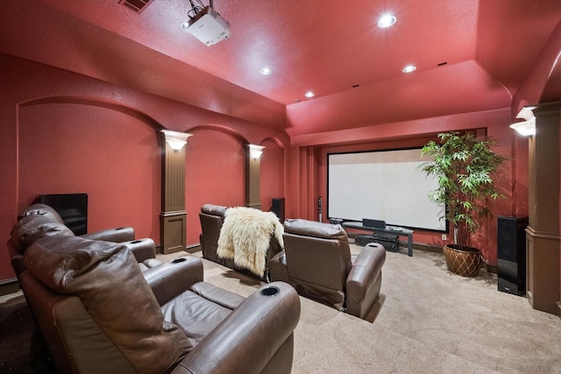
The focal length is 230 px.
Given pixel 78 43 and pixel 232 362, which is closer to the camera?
pixel 232 362

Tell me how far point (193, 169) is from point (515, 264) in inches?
200

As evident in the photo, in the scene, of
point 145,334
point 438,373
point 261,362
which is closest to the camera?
point 145,334

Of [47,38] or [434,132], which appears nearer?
[47,38]

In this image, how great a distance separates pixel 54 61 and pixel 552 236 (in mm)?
5978

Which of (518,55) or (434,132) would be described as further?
(434,132)

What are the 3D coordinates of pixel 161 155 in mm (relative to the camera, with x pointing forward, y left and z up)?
(3951, 2064, 548)

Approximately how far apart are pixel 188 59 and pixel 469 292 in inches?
195

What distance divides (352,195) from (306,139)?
191 cm

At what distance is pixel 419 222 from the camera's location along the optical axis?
4.73 meters

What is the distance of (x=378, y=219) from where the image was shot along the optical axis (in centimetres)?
520

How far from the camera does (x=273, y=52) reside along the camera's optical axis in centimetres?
299

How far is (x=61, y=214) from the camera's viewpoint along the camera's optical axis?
2.86m

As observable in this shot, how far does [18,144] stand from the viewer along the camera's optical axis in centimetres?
266

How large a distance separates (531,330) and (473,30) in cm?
311

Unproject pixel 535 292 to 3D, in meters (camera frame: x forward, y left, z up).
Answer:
(2.54, -2.84, -1.17)

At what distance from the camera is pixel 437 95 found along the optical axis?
3.81 meters

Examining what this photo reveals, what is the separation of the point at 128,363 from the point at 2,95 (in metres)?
3.46

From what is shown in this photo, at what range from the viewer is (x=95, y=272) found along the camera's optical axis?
0.69m

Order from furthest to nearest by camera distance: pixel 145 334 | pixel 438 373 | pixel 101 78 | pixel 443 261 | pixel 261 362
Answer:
pixel 443 261 → pixel 101 78 → pixel 438 373 → pixel 261 362 → pixel 145 334

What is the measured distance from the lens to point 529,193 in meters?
2.78

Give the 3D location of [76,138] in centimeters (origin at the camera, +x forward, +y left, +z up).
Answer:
(309, 277, 65)

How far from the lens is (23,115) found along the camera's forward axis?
2691 mm
